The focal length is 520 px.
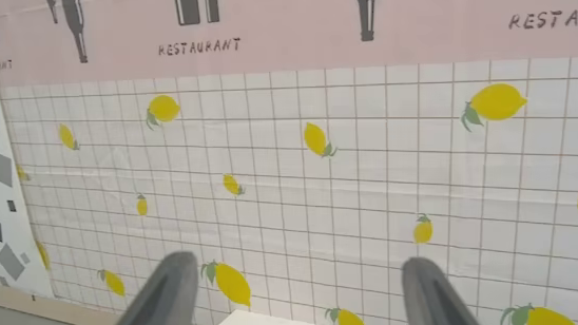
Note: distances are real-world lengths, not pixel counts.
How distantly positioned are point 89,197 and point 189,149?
0.323 metres

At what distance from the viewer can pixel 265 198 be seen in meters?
0.946

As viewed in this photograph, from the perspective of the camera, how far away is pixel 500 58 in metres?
0.727

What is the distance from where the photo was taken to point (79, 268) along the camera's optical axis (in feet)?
4.088

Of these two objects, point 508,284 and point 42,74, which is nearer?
point 508,284

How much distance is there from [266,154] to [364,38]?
0.258 meters

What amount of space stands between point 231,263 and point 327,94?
39.1cm

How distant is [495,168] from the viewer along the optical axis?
75.9 cm

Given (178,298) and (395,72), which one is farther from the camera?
(395,72)

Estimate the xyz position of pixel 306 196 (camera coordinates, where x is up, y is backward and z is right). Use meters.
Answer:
(-0.061, -0.909, 0.032)

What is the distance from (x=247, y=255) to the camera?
0.997 m

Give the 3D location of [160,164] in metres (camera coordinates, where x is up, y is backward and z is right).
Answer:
(-0.005, -1.037, -0.251)

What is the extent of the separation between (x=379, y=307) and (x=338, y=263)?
10.5cm

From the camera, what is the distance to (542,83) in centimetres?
71.1

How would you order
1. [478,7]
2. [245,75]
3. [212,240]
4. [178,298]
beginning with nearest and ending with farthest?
[178,298]
[478,7]
[245,75]
[212,240]

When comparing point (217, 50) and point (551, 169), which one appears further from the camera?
point (217, 50)

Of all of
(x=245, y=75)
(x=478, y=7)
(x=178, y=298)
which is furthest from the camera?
(x=245, y=75)

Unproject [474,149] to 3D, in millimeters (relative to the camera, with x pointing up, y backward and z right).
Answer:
(18, -768, 269)

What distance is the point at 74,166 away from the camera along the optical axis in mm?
1152

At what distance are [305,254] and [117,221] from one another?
1.490ft

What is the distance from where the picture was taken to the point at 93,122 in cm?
109.0

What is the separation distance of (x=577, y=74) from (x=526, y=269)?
0.928 feet

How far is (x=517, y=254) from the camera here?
2.524ft
